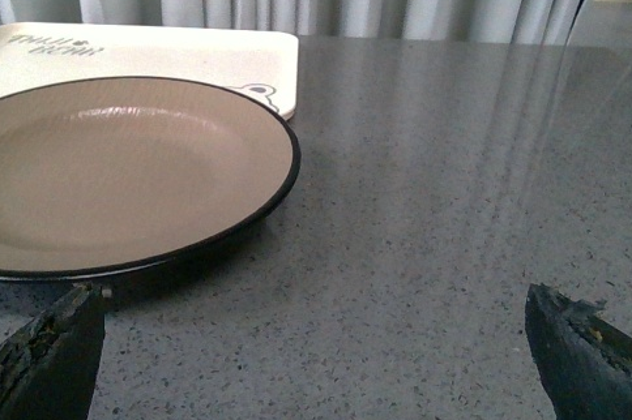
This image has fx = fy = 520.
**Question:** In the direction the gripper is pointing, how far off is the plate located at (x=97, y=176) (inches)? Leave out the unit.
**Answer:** 8.2

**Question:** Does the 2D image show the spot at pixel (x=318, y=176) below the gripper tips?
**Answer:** no

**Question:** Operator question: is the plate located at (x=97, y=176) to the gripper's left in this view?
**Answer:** yes

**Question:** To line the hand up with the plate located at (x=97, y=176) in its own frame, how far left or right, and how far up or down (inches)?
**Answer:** 4.4 to the left, then 3.6 down

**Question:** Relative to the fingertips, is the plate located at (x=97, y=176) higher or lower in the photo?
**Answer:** higher

